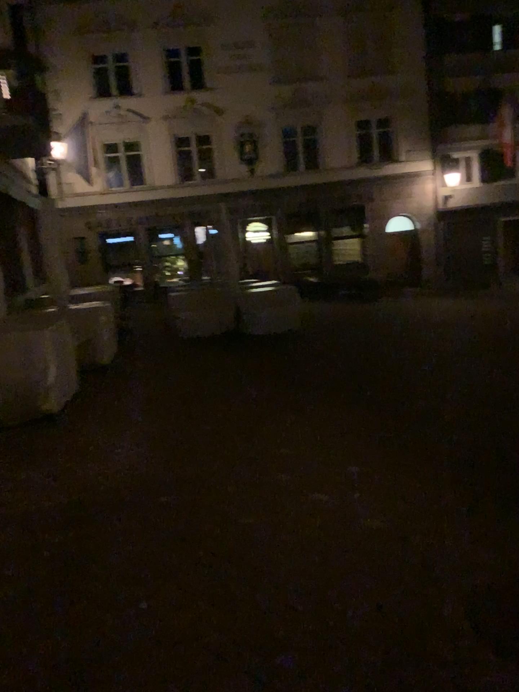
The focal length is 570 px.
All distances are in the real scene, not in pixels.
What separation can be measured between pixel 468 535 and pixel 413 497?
512 mm

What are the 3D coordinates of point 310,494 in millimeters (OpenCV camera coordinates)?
(342, 1017, 3740)

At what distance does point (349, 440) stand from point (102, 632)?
2742 mm

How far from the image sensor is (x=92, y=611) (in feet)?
8.43

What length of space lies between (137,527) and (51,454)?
60.8 inches

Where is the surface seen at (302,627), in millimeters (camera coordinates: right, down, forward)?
(188, 1219, 2426)

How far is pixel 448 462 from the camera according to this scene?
420 centimetres

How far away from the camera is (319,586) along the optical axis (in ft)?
8.90

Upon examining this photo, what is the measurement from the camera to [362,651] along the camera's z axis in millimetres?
2270

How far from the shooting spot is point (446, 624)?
7.93 feet

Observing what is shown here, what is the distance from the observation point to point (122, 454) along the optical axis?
178 inches

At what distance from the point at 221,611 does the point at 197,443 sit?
228cm

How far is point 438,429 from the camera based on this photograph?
486 centimetres

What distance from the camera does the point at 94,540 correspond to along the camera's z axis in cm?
319

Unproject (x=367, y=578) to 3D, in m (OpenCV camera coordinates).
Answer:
(0.53, 1.16, 2.77)

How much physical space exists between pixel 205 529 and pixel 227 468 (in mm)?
968

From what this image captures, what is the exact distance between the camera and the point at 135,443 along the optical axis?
4781 millimetres
